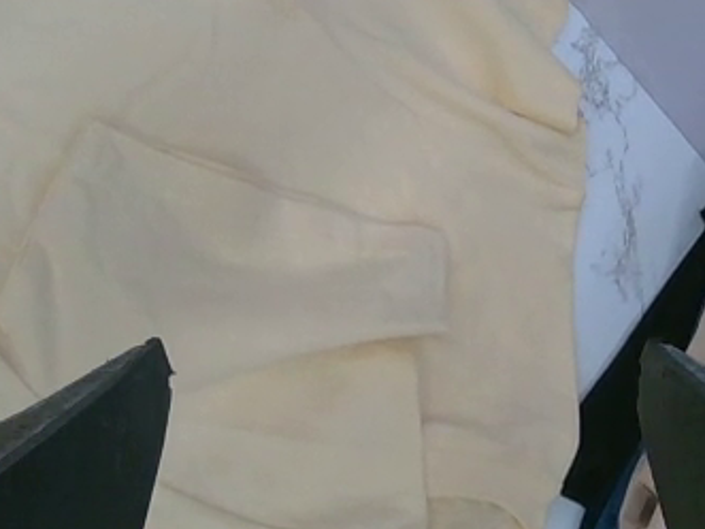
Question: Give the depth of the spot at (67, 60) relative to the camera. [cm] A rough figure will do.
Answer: 37

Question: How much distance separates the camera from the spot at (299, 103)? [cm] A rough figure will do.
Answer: 42

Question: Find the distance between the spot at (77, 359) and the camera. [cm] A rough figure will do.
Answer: 35

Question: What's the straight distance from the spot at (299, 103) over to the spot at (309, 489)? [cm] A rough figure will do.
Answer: 19

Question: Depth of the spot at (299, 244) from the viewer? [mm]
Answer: 407

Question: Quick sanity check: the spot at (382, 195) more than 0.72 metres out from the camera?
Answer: No

